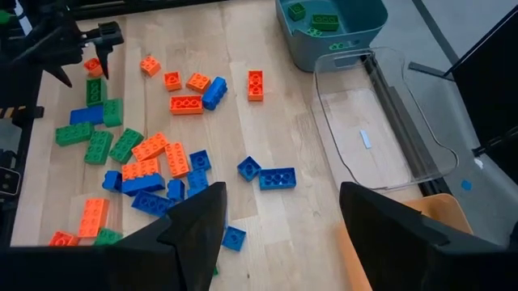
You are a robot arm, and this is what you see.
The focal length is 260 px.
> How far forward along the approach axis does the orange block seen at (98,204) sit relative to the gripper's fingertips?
0.285 m
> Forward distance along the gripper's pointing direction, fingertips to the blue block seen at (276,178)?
0.331 m
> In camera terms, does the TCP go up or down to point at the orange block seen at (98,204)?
down
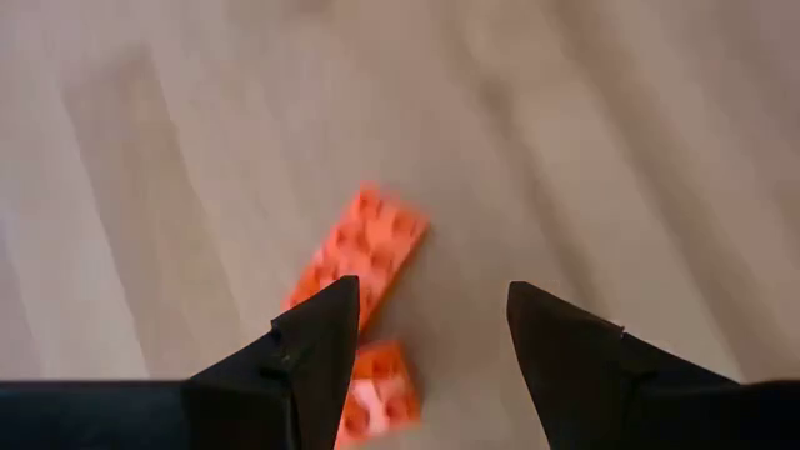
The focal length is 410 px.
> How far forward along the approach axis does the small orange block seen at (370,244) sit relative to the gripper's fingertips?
0.057 m
